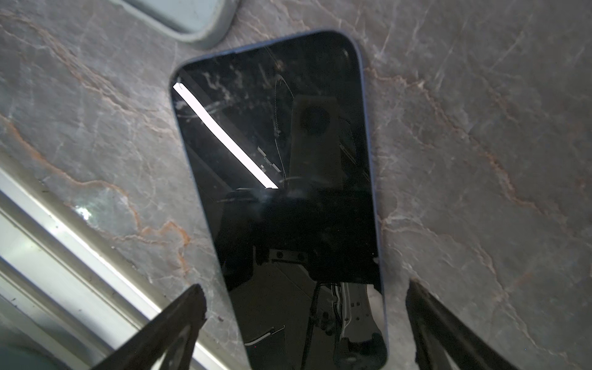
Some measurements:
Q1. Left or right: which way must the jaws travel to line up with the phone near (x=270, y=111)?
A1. Left!

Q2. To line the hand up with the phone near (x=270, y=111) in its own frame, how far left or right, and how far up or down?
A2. You'd move 0.01 meters left and 0.07 meters up.

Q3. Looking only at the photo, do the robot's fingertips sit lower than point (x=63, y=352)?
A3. No.

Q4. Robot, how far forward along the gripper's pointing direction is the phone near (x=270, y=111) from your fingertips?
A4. The phone near (x=270, y=111) is 0.02 meters ahead.

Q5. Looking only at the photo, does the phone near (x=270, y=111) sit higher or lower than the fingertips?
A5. In the photo, the phone near (x=270, y=111) appears higher than the fingertips.

